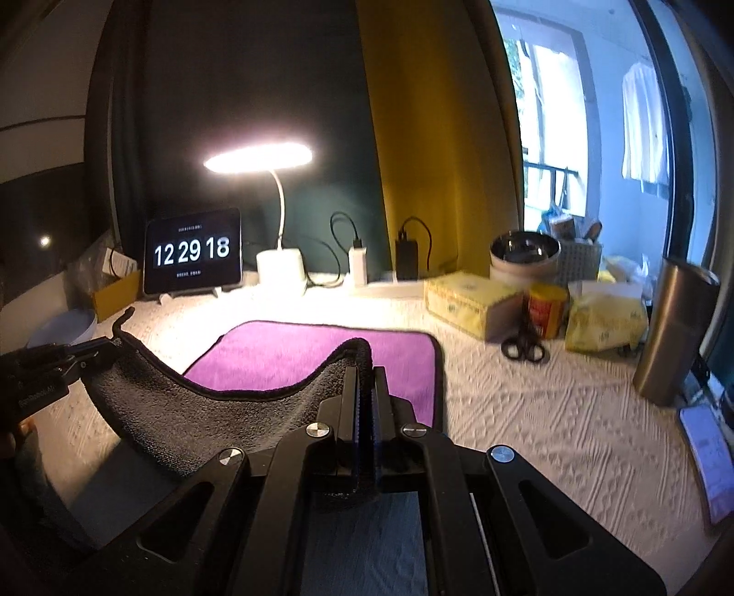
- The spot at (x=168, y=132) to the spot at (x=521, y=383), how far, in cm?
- 83.9cm.
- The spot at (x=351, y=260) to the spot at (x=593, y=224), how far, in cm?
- 45.3cm.
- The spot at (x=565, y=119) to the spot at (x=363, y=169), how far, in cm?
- 221.8cm.
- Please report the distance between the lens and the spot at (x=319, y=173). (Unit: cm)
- 48.8cm.
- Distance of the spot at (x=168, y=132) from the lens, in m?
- 0.473m.
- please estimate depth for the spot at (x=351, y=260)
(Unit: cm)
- 46.9cm.
